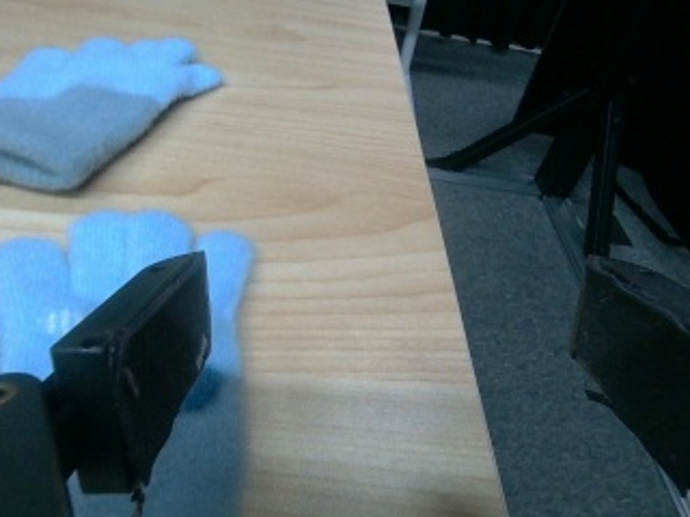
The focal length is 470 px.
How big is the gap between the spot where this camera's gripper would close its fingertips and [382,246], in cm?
6.4

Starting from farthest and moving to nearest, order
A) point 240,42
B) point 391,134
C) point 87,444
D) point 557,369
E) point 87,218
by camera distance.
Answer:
point 557,369 → point 240,42 → point 391,134 → point 87,218 → point 87,444

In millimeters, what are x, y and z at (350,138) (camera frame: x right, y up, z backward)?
(3, 57, -225)

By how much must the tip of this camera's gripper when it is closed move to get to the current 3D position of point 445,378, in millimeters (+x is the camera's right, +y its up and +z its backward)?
(21, -29, -27)

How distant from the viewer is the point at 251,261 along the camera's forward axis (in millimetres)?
152

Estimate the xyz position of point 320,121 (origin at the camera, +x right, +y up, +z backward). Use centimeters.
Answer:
(-1.2, 6.8, -23.2)

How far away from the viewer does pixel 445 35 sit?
79.99 inches

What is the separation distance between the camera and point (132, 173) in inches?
7.14

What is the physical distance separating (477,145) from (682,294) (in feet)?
4.093

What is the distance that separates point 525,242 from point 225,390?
1.143m

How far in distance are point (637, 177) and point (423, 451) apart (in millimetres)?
1453

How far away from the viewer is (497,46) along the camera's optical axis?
2023 millimetres

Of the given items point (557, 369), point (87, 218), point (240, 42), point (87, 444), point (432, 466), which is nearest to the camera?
point (87, 444)

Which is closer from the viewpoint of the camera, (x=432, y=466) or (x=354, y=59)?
(x=432, y=466)

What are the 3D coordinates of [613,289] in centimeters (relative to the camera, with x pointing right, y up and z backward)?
(4.7, -0.5, -8.1)

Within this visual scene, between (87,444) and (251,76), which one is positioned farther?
(251,76)

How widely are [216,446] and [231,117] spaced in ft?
0.531

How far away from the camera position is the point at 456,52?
1.936 meters

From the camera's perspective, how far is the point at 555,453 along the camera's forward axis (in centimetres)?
77.5

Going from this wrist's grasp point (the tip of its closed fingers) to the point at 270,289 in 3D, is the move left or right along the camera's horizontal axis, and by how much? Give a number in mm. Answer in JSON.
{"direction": "left", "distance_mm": 33}

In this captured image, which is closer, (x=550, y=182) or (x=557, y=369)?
(x=557, y=369)

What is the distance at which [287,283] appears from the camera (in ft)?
0.509

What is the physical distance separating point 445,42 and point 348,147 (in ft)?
6.693

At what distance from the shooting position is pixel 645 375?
7.3cm

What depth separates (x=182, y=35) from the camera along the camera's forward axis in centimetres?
27.6

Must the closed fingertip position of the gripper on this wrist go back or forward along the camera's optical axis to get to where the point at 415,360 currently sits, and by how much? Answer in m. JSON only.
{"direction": "forward", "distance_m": 0.029}

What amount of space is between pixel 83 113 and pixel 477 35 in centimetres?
215.1
